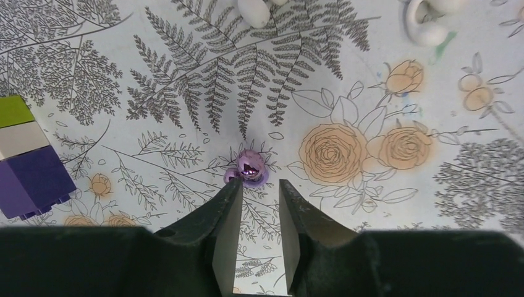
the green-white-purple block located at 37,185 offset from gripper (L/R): left by 16 centimetres
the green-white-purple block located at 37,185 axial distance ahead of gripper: 2 centimetres
